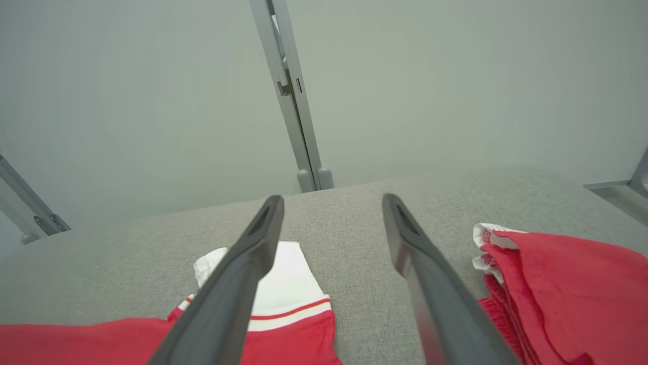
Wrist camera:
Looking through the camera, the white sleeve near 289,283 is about 26 cm away.
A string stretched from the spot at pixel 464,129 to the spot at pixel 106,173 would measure 113 cm.
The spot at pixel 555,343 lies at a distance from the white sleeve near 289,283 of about 21 cm.
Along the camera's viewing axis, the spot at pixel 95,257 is 39 cm out.
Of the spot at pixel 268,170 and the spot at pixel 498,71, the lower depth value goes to the spot at pixel 498,71.
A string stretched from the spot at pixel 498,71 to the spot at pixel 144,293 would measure 82 cm.
